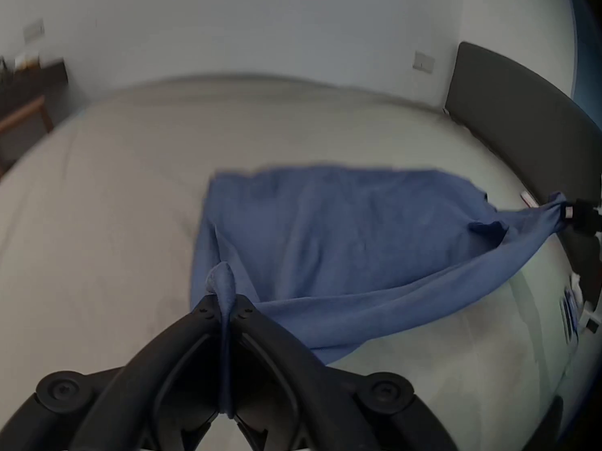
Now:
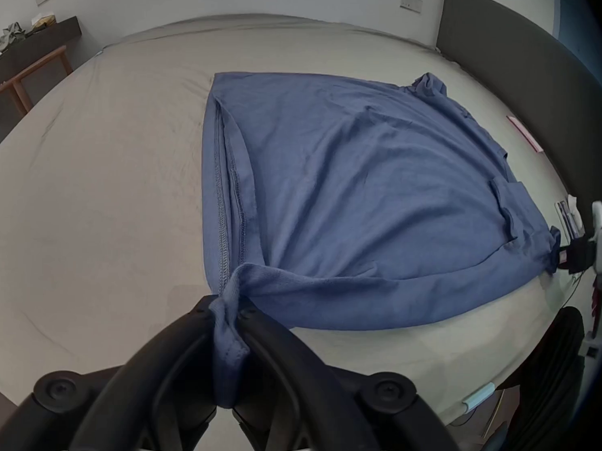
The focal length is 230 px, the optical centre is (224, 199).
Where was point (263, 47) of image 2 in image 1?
[269, 143]
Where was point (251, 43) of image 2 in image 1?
[254, 134]
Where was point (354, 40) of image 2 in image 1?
[369, 119]
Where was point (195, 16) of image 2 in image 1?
[190, 74]
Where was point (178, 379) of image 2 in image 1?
on the gripper
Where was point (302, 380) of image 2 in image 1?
on the gripper
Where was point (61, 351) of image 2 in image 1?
out of view
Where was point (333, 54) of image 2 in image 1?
[353, 154]
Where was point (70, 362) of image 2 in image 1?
out of view
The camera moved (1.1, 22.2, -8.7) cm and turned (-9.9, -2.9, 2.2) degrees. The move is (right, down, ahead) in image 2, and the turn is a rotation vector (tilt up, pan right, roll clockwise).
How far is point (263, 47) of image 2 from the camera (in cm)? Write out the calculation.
Match in image 1: (269, 143)
Lens distortion: too large to triangulate
Depth: about 57.4 cm
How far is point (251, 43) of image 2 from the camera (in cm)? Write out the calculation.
Match in image 1: (254, 134)
Lens distortion: too large to triangulate
Depth: about 60.7 cm
